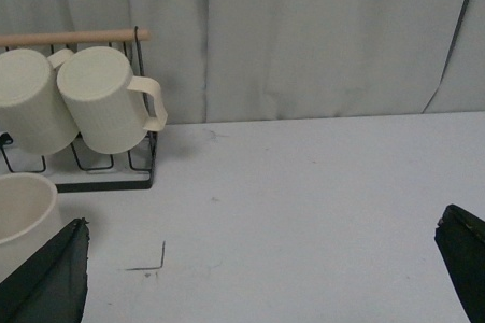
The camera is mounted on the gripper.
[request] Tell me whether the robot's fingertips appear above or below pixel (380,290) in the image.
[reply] above
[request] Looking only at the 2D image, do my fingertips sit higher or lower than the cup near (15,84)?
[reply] lower
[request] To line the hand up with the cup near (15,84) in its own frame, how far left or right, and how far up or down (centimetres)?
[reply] 20.2 centimetres left, then 10.7 centimetres down
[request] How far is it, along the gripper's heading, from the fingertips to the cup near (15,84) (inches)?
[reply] 12.1 inches
